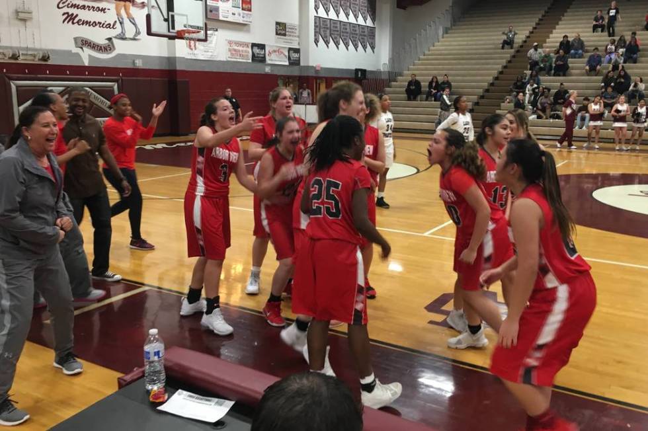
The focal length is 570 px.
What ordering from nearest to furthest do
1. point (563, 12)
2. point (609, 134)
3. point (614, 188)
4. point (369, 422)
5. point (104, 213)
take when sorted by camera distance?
1. point (369, 422)
2. point (104, 213)
3. point (614, 188)
4. point (609, 134)
5. point (563, 12)

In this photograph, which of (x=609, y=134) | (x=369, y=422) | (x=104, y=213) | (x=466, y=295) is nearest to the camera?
(x=369, y=422)

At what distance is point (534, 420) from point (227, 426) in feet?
4.79

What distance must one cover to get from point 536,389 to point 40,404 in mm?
2825

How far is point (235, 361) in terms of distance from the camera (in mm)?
4020

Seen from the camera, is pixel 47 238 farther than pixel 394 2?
No

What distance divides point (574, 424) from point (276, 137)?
284 centimetres

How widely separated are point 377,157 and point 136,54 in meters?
15.3

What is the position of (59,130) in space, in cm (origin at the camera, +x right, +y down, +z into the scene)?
(-245, -79, 530)

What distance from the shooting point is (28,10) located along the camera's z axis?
599 inches

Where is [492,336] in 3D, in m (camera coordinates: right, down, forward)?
(1.33, 0.96, 4.53)

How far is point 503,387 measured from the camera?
3670mm

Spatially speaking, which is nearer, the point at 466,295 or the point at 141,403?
the point at 141,403

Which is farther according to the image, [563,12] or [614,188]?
[563,12]

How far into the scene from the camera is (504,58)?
25578 mm

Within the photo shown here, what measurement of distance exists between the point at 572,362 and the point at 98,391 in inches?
127

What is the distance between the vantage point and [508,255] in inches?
156

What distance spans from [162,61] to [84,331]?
16.5 meters

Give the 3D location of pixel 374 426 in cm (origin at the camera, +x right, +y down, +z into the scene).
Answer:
(23, 94, 255)

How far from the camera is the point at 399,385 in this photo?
3520mm

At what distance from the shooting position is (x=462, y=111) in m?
9.63

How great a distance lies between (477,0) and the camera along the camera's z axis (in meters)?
31.6

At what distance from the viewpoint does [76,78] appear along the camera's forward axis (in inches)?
647
